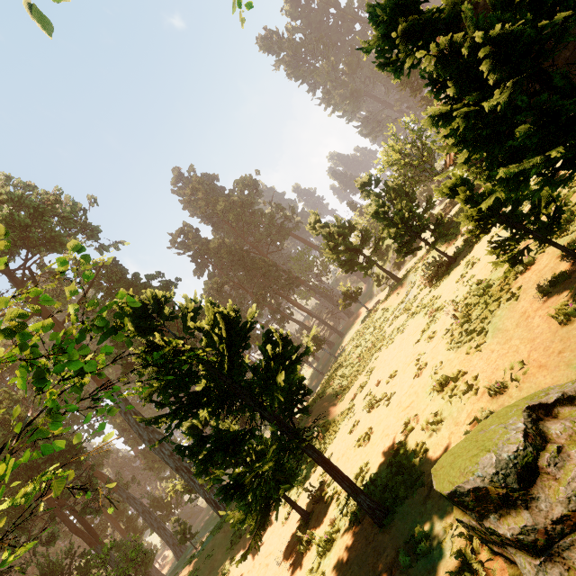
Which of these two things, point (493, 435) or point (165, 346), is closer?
point (493, 435)

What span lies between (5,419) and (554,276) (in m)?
40.8

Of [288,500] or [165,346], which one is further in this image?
[288,500]

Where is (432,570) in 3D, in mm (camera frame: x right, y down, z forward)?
(2404, 4696, 4793)

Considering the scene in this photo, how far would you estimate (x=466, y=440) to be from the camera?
4.54 meters

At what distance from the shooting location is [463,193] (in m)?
6.57

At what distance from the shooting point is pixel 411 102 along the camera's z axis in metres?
76.0

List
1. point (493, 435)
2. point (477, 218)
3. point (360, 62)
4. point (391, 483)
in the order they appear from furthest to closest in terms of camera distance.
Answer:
point (360, 62) → point (391, 483) → point (477, 218) → point (493, 435)

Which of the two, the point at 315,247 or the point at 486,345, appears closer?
the point at 486,345

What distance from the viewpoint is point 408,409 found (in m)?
9.75

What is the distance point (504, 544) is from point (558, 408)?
6.42ft

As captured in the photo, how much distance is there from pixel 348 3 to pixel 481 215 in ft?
333

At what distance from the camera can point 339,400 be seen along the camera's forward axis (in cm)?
2022

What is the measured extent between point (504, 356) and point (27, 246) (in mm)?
35775

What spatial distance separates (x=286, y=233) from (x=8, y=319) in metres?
54.4

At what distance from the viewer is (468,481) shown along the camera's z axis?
3.58 meters

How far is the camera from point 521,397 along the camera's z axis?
18.5 ft

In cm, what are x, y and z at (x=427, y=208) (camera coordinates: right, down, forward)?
(1179, -675, 2442)

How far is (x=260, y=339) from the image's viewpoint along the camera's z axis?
147 feet

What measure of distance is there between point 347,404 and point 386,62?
56.0ft

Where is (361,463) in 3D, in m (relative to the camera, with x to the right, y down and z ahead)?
(2.57, 6.16, 10.09)

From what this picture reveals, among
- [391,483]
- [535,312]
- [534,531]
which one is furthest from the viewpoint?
[391,483]

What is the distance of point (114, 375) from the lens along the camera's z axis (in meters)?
57.8
